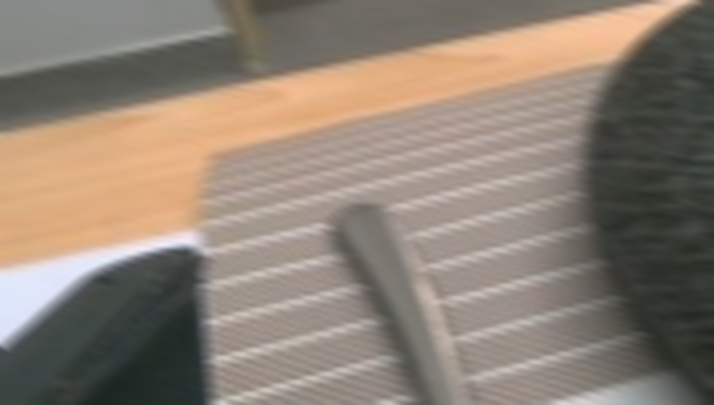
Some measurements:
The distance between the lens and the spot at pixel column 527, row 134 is 27.0 cm.
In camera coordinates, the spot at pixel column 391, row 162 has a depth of 27.0 cm.
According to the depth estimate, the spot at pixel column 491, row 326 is 21.7 cm from the camera.
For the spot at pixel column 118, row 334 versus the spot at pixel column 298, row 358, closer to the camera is the spot at pixel column 118, row 334.
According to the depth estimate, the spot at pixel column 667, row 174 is 22.1 cm from the camera.
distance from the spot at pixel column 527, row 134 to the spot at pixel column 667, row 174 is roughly 5.8 cm
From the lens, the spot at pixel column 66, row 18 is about 130.8 cm away.
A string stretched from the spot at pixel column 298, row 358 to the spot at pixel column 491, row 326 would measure 4.9 cm.
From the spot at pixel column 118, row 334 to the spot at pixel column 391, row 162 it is 19.4 cm.
